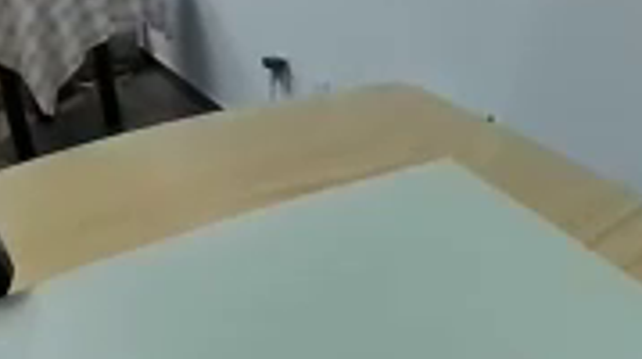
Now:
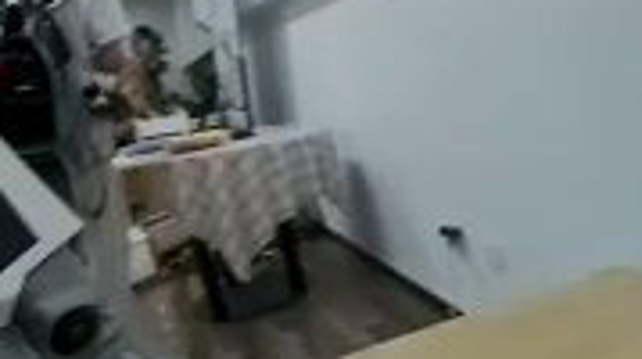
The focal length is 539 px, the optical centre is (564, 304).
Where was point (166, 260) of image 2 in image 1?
out of view
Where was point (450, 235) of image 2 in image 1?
[274, 66]
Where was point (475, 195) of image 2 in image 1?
[303, 23]
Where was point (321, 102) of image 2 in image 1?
out of view
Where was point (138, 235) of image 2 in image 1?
out of view
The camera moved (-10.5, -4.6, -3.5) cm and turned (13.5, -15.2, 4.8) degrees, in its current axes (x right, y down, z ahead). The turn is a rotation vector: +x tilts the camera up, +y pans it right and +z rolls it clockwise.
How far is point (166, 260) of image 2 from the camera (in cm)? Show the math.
Match in image 1: out of view, so can't triangulate
Depth by eye ≈ 258.9 cm
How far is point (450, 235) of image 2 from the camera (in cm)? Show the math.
Match in image 1: (274, 66)
Lens distortion: too large to triangulate
Depth by eye ≈ 189.4 cm
